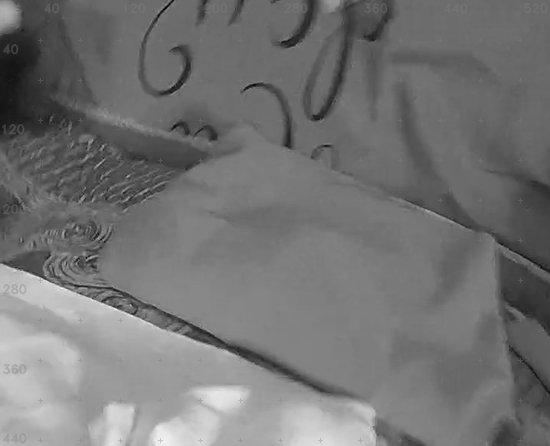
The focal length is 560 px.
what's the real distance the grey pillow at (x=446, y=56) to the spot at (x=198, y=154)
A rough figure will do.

about 27 cm

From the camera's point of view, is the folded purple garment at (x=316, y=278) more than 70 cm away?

no

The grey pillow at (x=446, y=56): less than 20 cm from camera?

no

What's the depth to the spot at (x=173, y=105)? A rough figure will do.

about 62 cm

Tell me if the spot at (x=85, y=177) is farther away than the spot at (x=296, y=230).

yes

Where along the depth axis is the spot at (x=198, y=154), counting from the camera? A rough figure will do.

about 60 cm

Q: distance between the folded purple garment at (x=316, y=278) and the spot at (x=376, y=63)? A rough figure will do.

about 27 cm

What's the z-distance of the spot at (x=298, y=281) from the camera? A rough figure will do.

about 35 cm

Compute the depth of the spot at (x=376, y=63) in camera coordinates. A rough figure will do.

about 53 cm

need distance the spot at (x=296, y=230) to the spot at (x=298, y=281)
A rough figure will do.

about 5 cm

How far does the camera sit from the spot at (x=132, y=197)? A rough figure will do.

about 50 cm

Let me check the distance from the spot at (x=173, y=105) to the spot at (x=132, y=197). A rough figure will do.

about 16 cm

